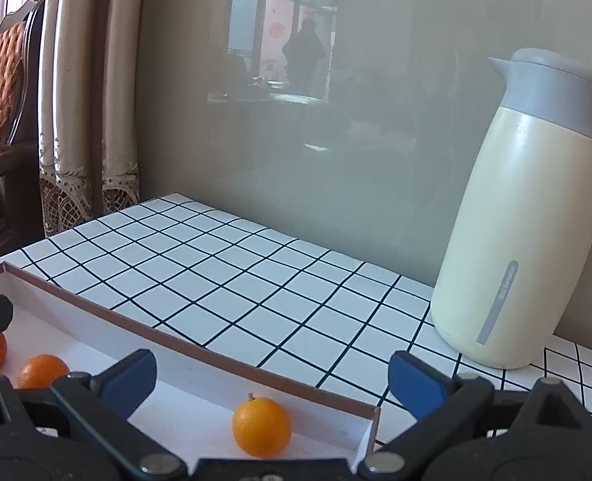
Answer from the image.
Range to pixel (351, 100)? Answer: Approximately 17.1 in.
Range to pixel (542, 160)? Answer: Approximately 9.4 in.
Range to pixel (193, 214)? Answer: Approximately 20.7 in.
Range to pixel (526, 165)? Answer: Approximately 9.8 in.
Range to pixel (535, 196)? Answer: Approximately 9.7 in.
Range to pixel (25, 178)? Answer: Approximately 23.8 in.
